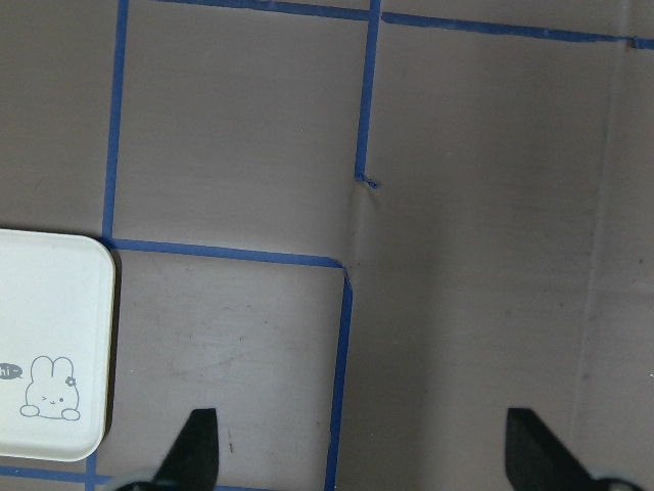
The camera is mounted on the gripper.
how far the surface at (x=313, y=59) from the surface at (x=8, y=248)
Give it in centimetres. -> 34.9 cm
Length of the straight line joining the surface at (x=45, y=171) and the surface at (x=366, y=326) in centimetres? -> 34.9 cm
Between the surface at (x=562, y=211) and the surface at (x=633, y=280), how far is it in centimetres? -> 10.1 cm
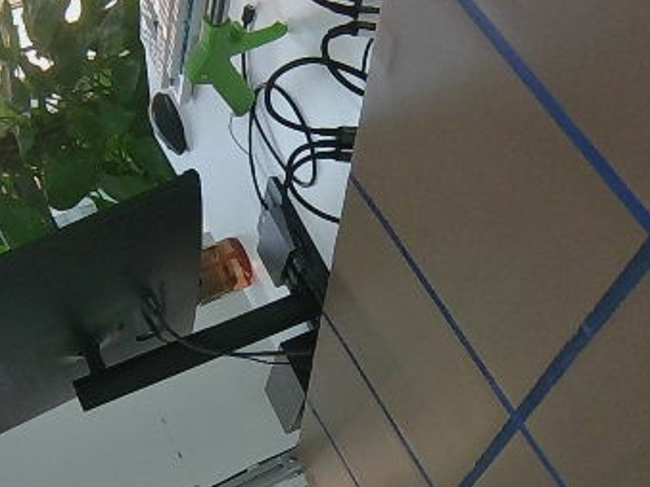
how far the surface at (x=528, y=196) from the surface at (x=604, y=106)
Give it in centimetres. -> 9.3 cm
Length of the straight line joining the surface at (x=167, y=447) and the surface at (x=163, y=39) in centimetres? -> 147.8 cm
Between the surface at (x=395, y=382) and the surface at (x=622, y=41), how far is it in centimetres? -> 47.2 cm
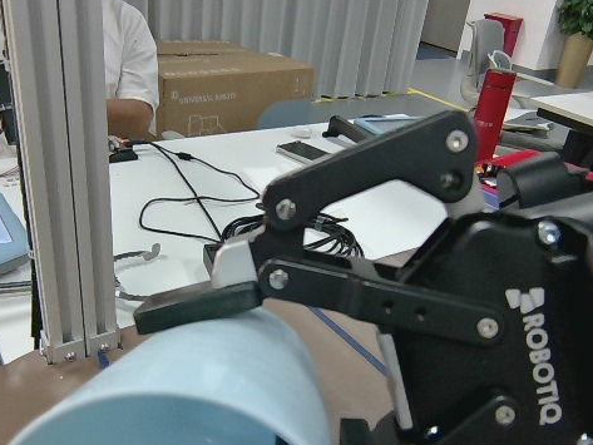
how far the surface at (x=460, y=416) from the surface at (x=347, y=236)
Give it in centimetres. -> 80.6 cm
Length of the straight line joining the surface at (x=563, y=242) and the surface at (x=156, y=435) in centimetres? -> 13.3 cm
Between the surface at (x=307, y=361) and the surface at (x=520, y=187), how far is it in centimetres? -> 11.7 cm
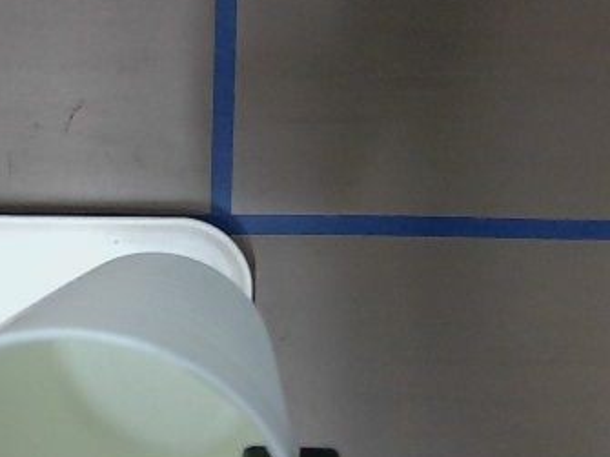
how far the surface at (x=19, y=363) from the surface at (x=330, y=283)
Give it in centimetres. -> 22.5 cm
Length of the straight line joining the surface at (x=514, y=359) and the surface at (x=505, y=26) in centimetres? -> 16.3 cm
Between the surface at (x=166, y=37) and the surface at (x=416, y=137), how far is it in centimetres? -> 12.5 cm
